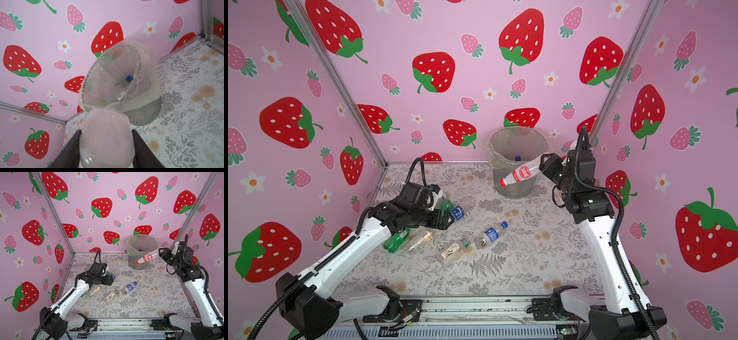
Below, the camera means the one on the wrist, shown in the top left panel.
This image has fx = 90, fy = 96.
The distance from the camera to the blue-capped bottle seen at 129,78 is 0.501 m.
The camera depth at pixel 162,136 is 0.398 m.
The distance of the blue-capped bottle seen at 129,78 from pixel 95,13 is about 0.316 m.
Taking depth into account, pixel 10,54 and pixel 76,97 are 0.436 m apart.
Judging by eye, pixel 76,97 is 0.726 m from the camera.
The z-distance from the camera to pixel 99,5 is 0.355 m.
